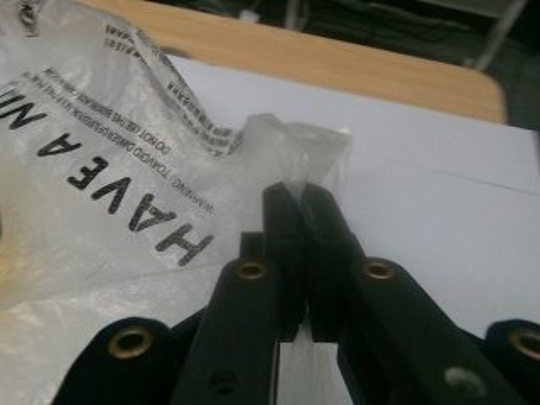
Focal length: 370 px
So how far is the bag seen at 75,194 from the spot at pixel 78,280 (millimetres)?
42mm
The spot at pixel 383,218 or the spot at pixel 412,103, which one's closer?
The spot at pixel 383,218
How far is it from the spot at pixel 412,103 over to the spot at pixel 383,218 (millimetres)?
126mm
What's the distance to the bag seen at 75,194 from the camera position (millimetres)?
167mm
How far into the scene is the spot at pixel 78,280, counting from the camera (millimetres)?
149mm
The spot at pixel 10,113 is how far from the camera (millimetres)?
180mm
